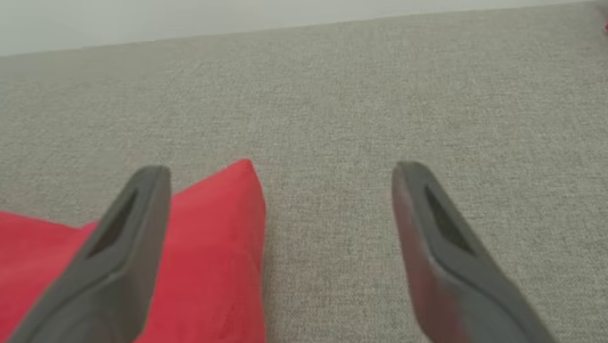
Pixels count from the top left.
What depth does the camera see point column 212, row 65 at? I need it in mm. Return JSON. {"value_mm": 394}
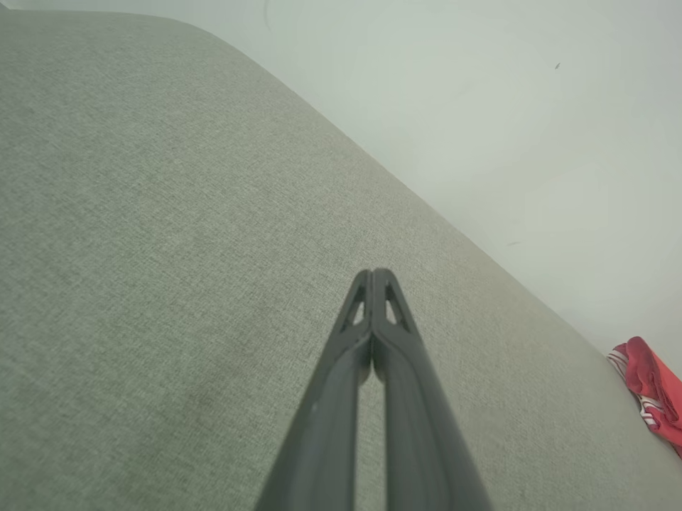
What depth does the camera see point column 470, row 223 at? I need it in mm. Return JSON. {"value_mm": 665}
